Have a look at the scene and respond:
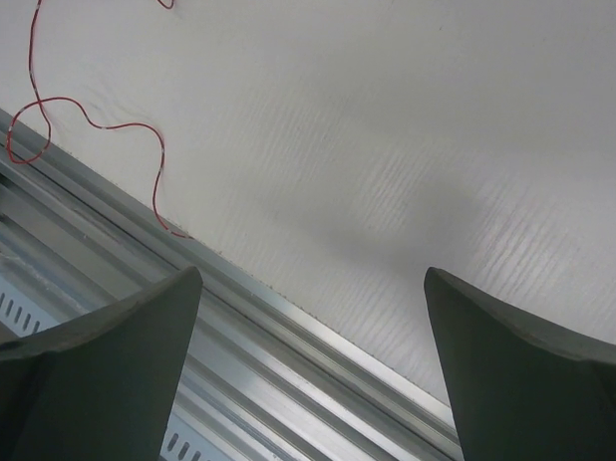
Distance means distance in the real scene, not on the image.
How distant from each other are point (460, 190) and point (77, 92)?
0.976 ft

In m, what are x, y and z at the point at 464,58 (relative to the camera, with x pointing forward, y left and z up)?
(0.230, -0.094, 0.103)

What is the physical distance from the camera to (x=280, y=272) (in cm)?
27.0

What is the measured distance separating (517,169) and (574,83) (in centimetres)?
5.5

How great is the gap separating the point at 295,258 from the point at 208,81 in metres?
0.14

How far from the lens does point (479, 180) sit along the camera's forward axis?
231 mm

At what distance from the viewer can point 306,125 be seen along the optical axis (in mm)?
259

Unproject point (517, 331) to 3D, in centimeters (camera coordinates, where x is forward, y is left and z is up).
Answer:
(8.5, -4.7, -2.2)

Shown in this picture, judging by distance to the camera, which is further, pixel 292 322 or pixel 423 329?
pixel 292 322

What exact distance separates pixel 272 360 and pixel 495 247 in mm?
167

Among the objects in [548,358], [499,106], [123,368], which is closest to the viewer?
[548,358]

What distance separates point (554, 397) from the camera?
6.9cm

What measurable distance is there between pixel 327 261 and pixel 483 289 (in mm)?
99

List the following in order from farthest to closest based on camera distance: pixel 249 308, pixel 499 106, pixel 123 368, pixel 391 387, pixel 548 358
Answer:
1. pixel 249 308
2. pixel 391 387
3. pixel 499 106
4. pixel 123 368
5. pixel 548 358

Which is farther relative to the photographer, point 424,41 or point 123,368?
point 424,41

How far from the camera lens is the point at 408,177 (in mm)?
242

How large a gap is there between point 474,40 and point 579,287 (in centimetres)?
15.7

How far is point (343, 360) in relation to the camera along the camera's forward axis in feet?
0.86

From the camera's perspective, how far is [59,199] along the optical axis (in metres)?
0.32

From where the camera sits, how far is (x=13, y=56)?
324 mm

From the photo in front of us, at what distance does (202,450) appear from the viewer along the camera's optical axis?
0.29 meters

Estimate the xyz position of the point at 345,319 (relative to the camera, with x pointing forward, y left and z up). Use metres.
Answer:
(0.259, -0.026, -0.059)

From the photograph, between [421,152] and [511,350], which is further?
[421,152]
